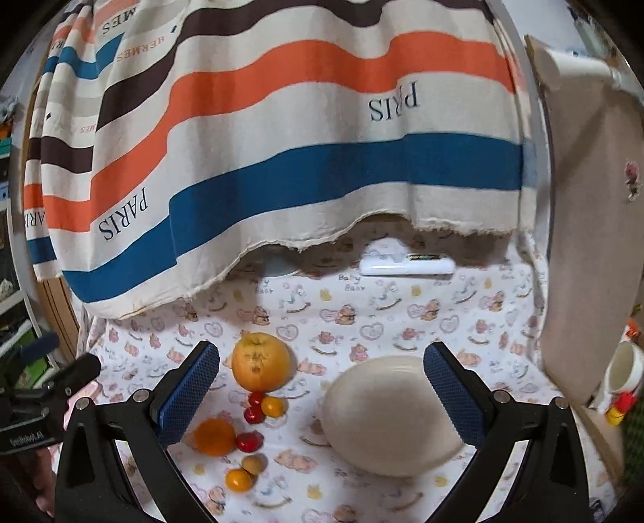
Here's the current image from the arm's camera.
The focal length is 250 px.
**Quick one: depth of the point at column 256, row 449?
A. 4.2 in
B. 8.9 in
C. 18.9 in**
B. 8.9 in

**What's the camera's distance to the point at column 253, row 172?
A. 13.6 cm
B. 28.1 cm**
B. 28.1 cm

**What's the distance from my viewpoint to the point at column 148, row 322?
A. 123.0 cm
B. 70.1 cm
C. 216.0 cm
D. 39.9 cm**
D. 39.9 cm

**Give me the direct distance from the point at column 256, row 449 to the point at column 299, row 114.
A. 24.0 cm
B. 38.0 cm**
B. 38.0 cm

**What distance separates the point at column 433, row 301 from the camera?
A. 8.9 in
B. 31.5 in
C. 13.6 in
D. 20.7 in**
C. 13.6 in

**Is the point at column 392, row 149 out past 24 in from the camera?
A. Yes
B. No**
B. No

